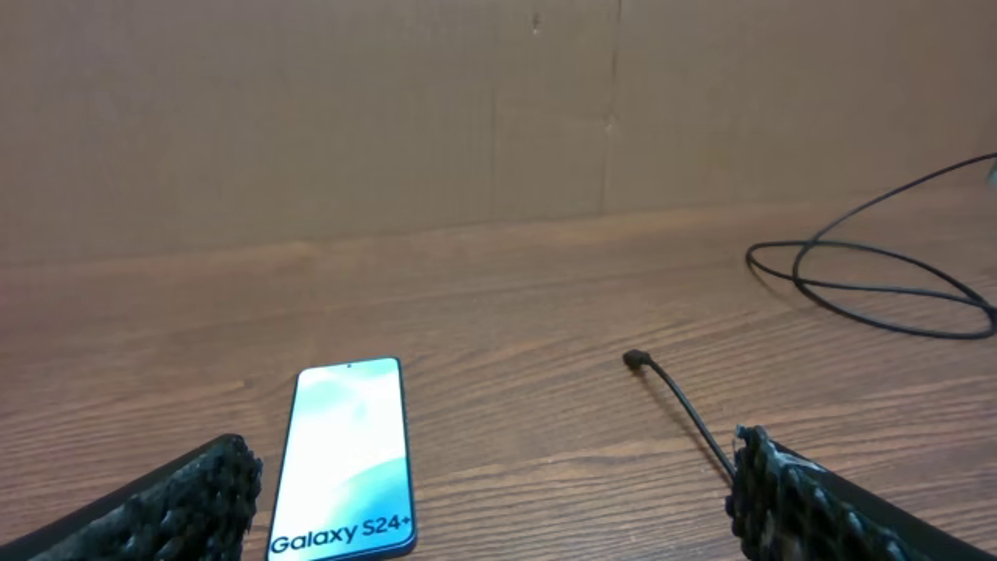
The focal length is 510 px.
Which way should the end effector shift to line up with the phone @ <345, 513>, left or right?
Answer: Left
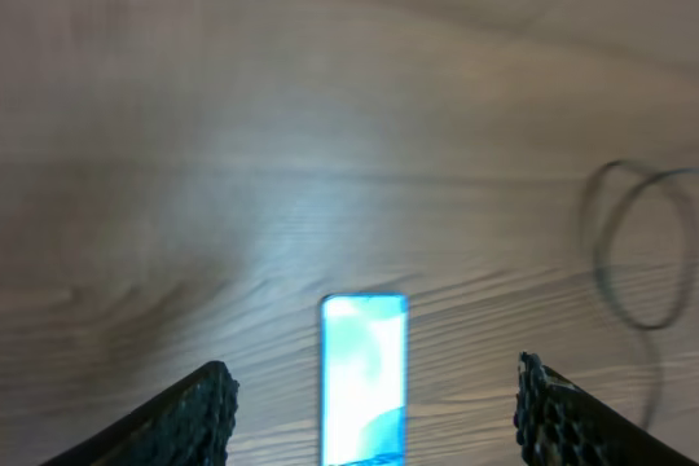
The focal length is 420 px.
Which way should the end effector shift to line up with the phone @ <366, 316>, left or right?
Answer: Left
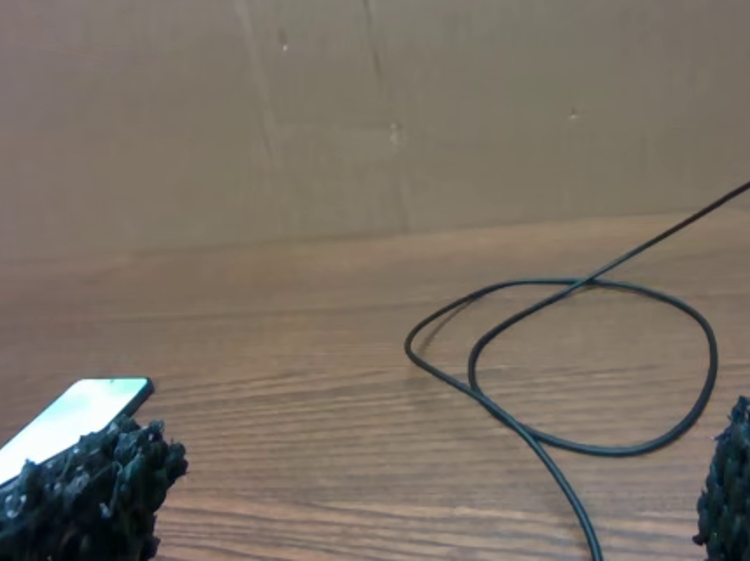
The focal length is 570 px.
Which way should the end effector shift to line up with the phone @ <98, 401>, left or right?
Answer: Left
